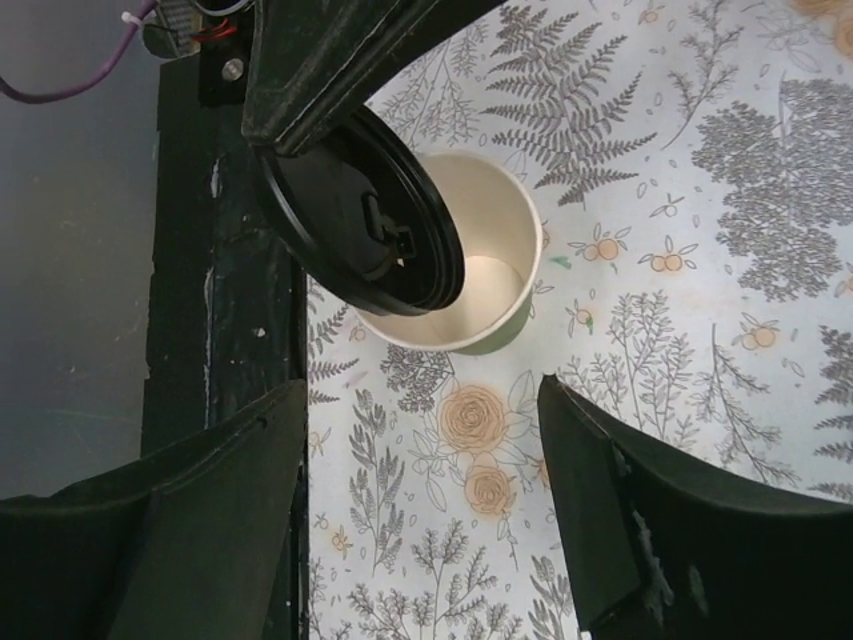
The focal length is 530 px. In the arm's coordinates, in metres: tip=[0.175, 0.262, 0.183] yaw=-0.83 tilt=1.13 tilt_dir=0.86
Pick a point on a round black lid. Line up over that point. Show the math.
Round black lid: pixel (353, 206)
Spot straight below the gripper: (498, 425)
Offset right in the image ≈ -0.027 m
Offset up in the image ≈ 0.065 m
Image right, in the arm's axes = (cos(yaw), sin(yaw)) = (cos(-0.83), sin(-0.83)) = (0.675, -0.738)
Image up, in the arm's axes = (-sin(yaw), cos(yaw)) = (0.738, 0.675)
Move = offset right × image right + offset up × image up = -0.027 × (0.675, -0.738) + 0.065 × (0.738, 0.675) = (0.030, 0.064) m
New position = tip + move = (0.175, 0.262) + (0.030, 0.064) = (0.205, 0.326) m
Length of the move = √(0.030² + 0.064²) = 0.071 m
Lined up before the move (within 0.02 m)? 0.071 ≥ 0.02, so no
